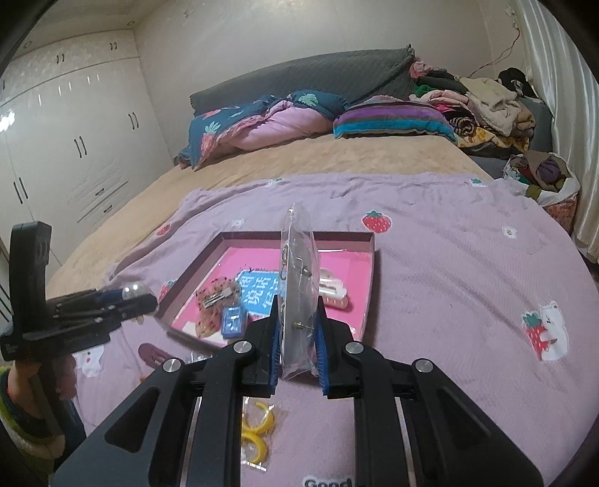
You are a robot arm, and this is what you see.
(1) What's nearer the camera in this picture, the surface at <197, 104> or the surface at <340, 149>?
Solution: The surface at <340, 149>.
(2) Find the depth of the surface at <322, 212>. Round it.
Solution: 49 centimeters.
(3) what is distance of the surface at <361, 153> to the camera
Round it.
Solution: 81 centimeters.
